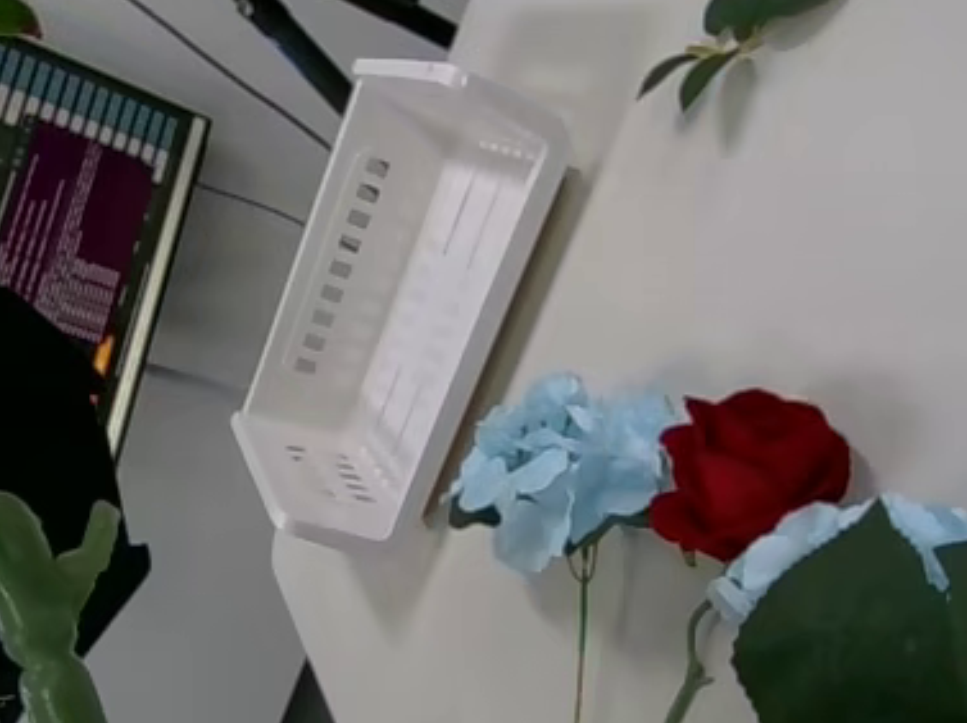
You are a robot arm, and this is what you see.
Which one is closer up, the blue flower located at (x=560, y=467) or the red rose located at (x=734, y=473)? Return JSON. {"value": "red rose"}
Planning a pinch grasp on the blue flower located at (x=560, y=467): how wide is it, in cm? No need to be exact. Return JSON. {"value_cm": 12}
